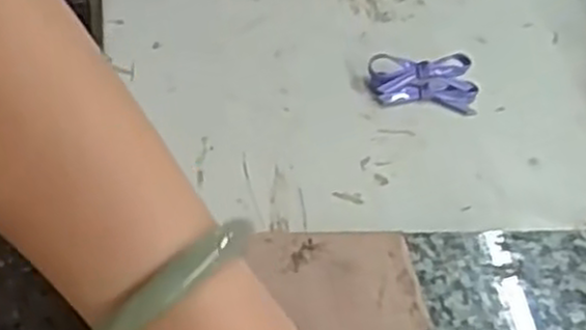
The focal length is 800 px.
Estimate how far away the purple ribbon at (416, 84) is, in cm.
55.4
